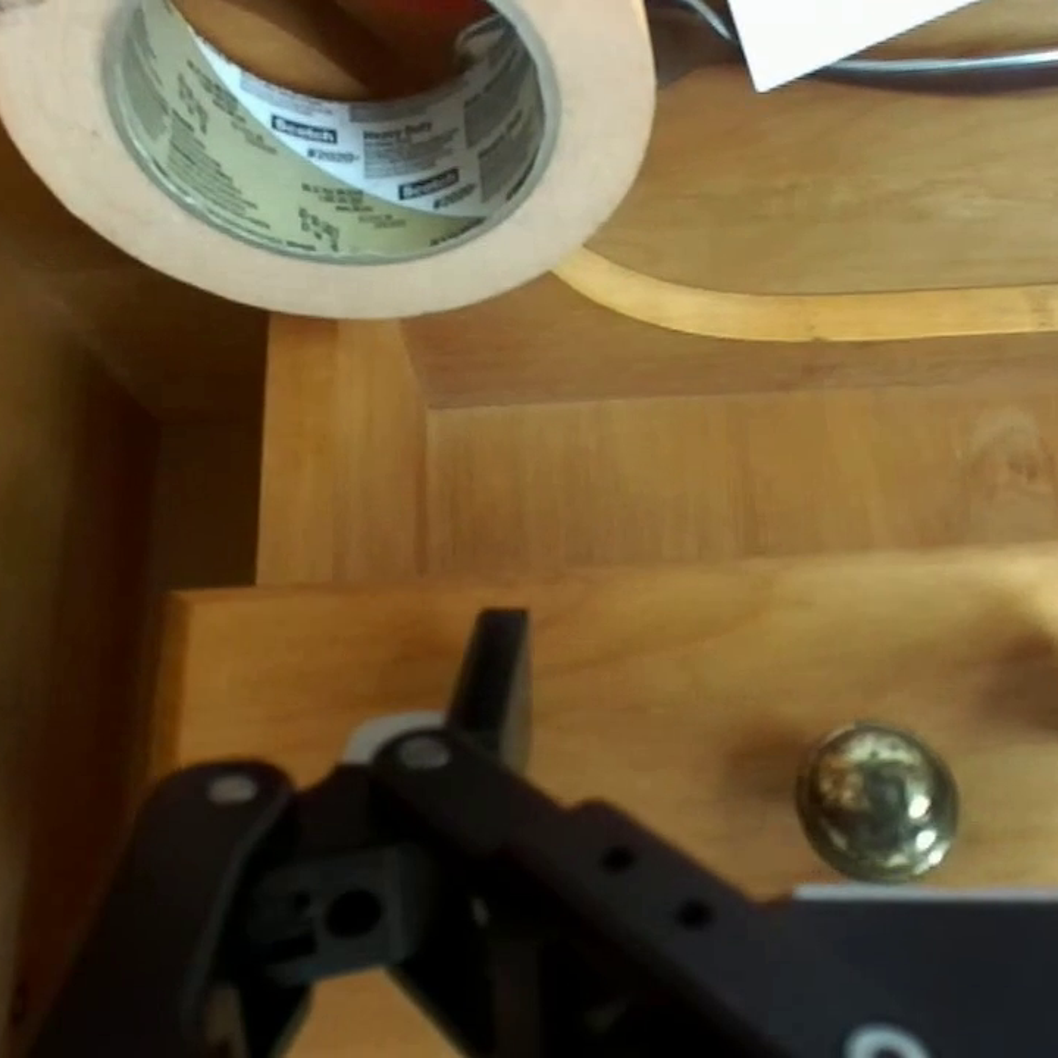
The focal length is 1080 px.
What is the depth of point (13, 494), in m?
0.308
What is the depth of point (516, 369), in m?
0.391
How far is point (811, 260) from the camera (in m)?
0.366
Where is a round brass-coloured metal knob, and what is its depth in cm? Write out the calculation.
Position in the image: (877, 803)
Edge pixels: (795, 792), (958, 815)
Apparent span = sqrt((958 - 795)^2 + (815 - 792)^2) = 165 px
Physical span: about 2.3 cm
Depth = focal length * physical span / apparent span = 1080 * 2.3 / 165 = 15.1 cm
